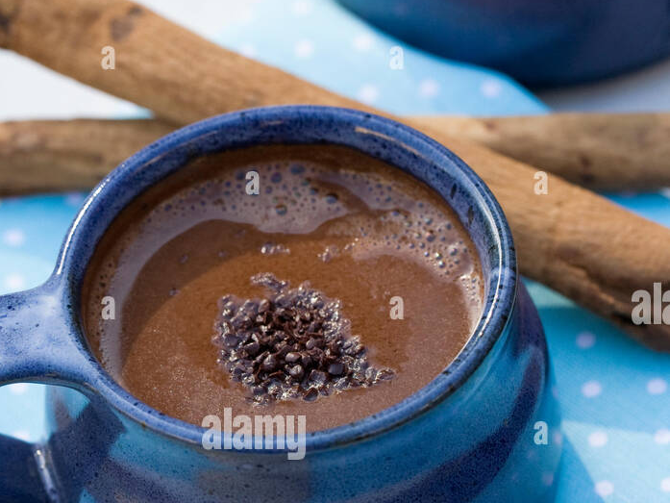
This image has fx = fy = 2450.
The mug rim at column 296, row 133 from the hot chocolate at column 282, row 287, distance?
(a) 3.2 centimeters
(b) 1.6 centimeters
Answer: (a) 3.2 centimeters
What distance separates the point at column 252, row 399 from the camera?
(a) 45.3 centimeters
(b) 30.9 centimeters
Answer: (a) 45.3 centimeters
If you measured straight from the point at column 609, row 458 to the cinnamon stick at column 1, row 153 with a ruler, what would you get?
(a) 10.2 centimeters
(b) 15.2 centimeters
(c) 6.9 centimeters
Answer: (b) 15.2 centimeters
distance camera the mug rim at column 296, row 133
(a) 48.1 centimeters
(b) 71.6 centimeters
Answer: (a) 48.1 centimeters
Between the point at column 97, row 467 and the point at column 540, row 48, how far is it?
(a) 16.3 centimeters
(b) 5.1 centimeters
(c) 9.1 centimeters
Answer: (a) 16.3 centimeters
